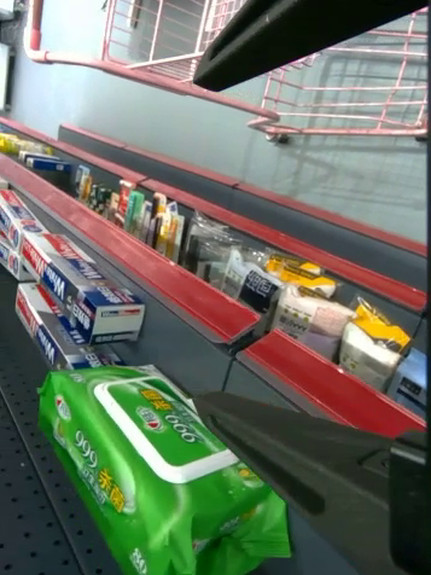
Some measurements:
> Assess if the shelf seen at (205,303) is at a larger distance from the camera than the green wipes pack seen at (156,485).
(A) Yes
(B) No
(A)
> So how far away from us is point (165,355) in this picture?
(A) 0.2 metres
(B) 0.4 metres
(B)
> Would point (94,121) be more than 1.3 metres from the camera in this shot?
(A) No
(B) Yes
(B)
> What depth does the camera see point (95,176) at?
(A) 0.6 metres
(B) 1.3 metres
(B)
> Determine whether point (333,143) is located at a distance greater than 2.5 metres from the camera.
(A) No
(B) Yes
(A)
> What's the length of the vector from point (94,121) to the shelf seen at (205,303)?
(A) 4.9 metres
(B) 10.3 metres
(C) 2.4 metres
(C)
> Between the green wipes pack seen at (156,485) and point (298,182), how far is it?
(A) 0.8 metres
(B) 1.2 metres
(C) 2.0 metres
(B)
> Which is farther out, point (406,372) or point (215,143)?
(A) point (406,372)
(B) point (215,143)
(B)
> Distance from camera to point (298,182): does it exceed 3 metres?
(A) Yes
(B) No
(B)
